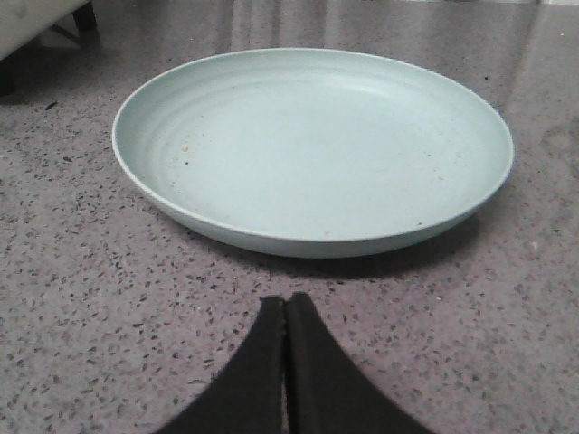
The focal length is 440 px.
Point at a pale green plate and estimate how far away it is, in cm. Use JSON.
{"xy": [304, 153], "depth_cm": 25.2}
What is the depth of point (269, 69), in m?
0.31
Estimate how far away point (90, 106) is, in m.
0.30
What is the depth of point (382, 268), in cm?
18.7
